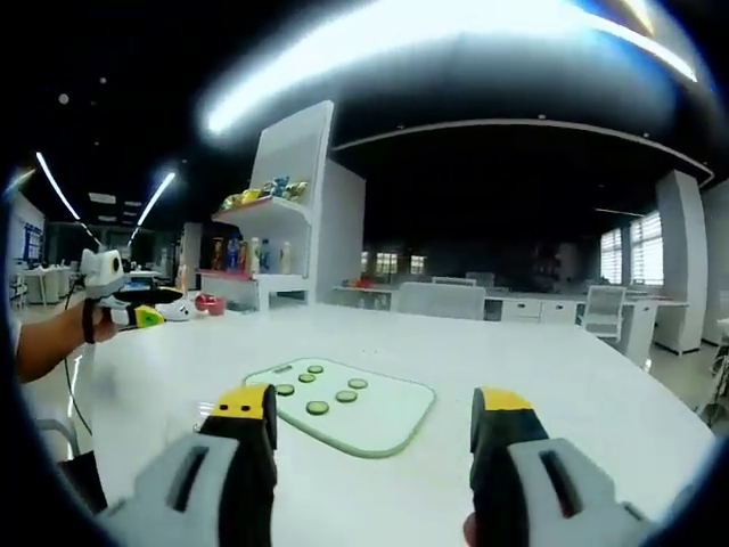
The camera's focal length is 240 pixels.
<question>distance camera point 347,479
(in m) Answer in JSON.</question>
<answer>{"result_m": 0.16}</answer>
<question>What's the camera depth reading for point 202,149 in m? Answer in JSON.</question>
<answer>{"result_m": 2.75}</answer>
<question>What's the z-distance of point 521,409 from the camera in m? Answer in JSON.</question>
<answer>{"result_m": 0.07}</answer>
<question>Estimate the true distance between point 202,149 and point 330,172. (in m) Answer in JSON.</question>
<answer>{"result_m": 2.30}</answer>
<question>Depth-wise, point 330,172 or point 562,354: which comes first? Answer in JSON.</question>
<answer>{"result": "point 562,354"}</answer>
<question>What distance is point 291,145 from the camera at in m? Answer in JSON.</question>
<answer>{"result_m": 1.37}</answer>
